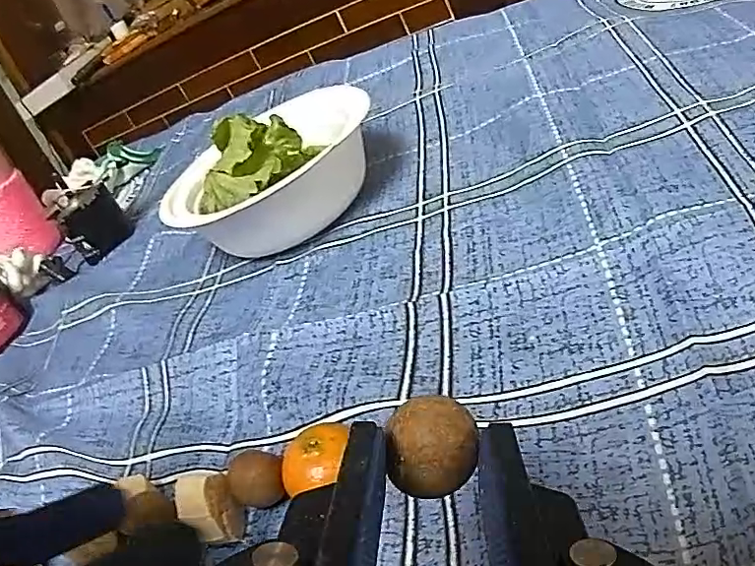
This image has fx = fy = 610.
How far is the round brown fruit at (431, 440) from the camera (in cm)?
12.7
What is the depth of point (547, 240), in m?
0.276
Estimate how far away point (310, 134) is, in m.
0.394
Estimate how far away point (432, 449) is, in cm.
11.8
